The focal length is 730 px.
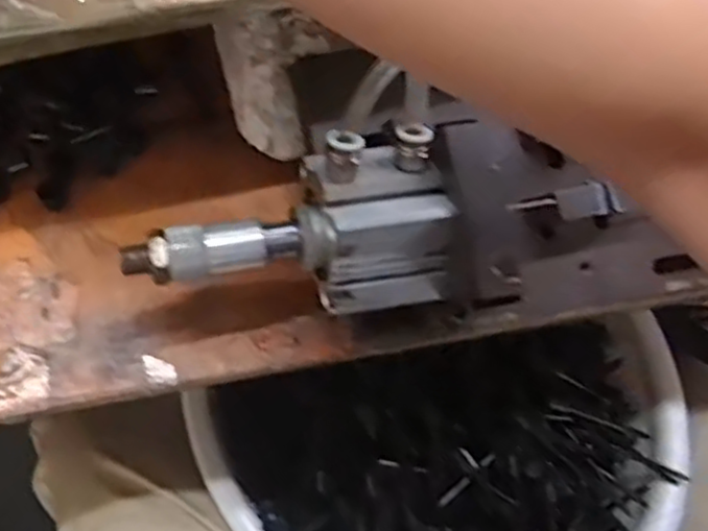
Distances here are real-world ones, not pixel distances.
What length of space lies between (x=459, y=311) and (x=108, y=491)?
28.2 cm

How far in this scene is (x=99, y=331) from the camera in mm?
357

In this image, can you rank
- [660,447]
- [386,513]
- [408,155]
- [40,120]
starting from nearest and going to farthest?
[408,155] < [40,120] < [386,513] < [660,447]

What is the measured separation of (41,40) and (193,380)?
0.586 feet

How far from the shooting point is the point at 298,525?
0.535 m

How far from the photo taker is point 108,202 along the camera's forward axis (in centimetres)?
37.5

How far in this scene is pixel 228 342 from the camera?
1.214 ft

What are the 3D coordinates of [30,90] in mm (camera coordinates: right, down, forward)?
(-180, -96, 372)

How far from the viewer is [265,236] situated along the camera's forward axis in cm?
31.5

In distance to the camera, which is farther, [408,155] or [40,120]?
[40,120]

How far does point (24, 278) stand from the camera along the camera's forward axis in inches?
13.90

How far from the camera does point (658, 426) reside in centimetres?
60.6

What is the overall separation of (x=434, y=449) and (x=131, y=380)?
236mm

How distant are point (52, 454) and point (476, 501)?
292 mm

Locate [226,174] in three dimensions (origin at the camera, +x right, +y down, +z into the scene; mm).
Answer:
(-72, -51, 397)

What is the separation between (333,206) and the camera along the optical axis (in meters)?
0.311

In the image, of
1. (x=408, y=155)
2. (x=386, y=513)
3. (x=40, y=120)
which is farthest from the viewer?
(x=386, y=513)

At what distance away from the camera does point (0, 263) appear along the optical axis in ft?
1.154

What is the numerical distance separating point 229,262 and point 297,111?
10.7cm

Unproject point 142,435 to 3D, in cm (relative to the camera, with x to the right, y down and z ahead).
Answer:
(-15.2, 11.5, 52.6)

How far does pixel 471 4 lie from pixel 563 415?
409 millimetres

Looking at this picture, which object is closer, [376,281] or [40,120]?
[376,281]
